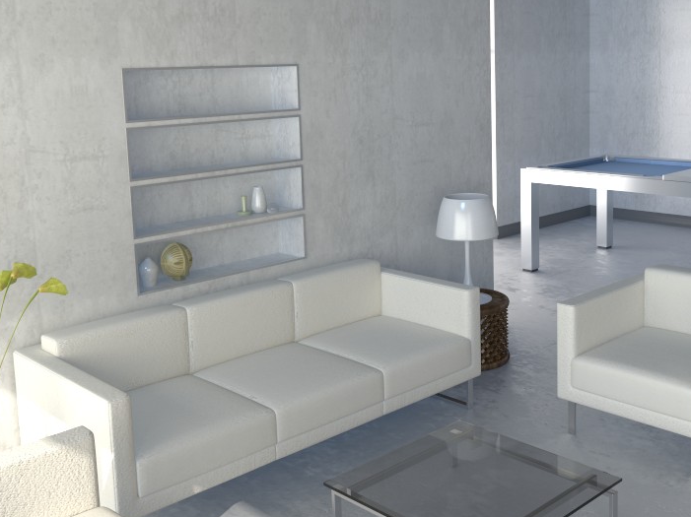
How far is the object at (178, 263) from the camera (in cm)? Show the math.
Endpoints: (176, 241), (176, 280)
Actual size: about 17.7 cm
Size in the image = 280 - 241 = 39 px
Focal length: about 870 px
Depth = focal length * actual size / size in the image = 870 * 17.7 / 39 = 394.8 cm
